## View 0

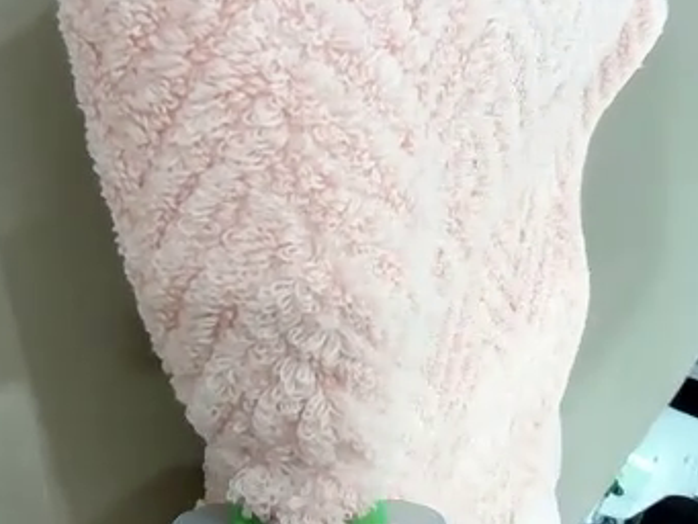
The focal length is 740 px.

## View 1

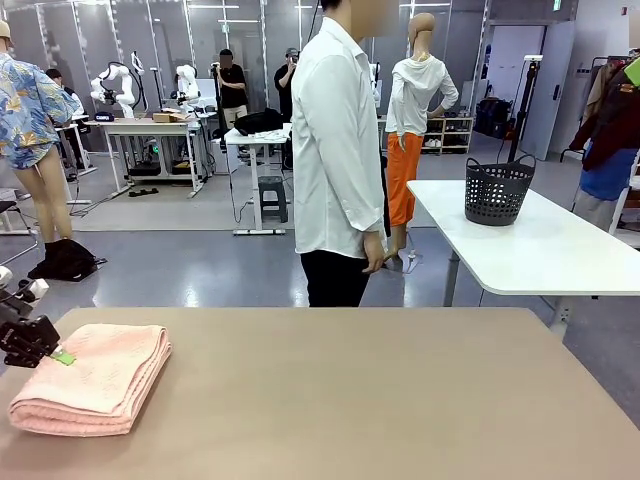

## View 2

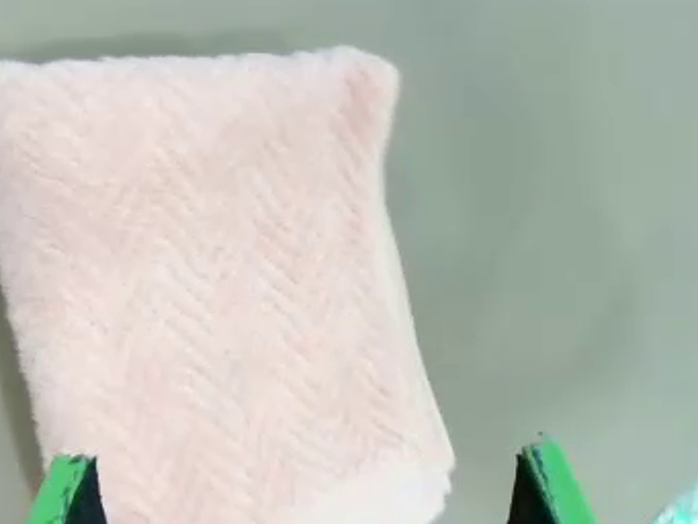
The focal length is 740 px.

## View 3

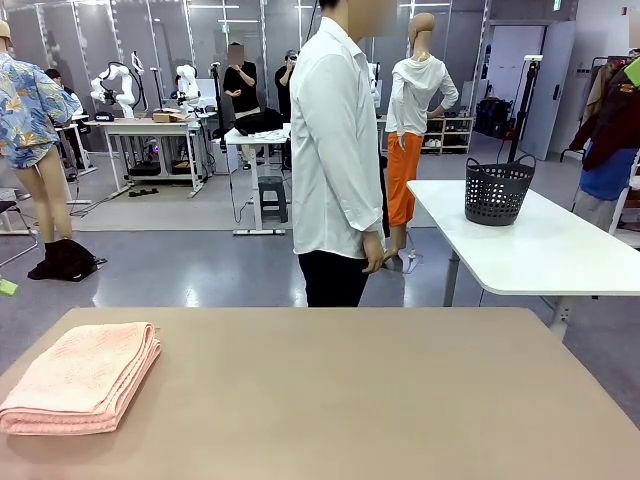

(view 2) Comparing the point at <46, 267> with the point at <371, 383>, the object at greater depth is the point at <371, 383>.
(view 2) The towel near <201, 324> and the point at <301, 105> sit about 0.11 meters from each other.
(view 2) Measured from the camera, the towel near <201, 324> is 0.29 meters away.
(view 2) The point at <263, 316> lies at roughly 0.31 meters from the camera.
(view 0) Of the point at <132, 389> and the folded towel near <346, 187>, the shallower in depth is the folded towel near <346, 187>.
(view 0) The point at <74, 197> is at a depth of 0.16 meters.
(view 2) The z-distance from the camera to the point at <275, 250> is 0.32 meters.
